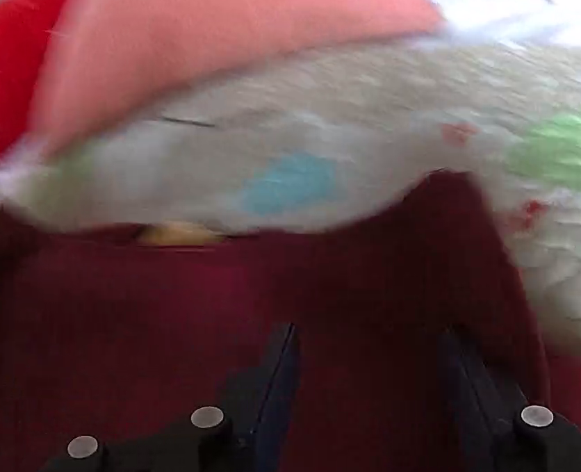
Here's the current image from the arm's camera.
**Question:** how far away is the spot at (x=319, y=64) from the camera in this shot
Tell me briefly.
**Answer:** 13.7 inches.

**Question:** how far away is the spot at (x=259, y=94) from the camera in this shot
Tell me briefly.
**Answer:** 13.3 inches.

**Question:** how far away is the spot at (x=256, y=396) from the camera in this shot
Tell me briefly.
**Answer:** 3.4 inches.

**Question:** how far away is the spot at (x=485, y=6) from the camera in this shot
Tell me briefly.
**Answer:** 14.0 inches.

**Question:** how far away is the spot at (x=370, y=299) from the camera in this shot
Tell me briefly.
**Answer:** 6.2 inches.

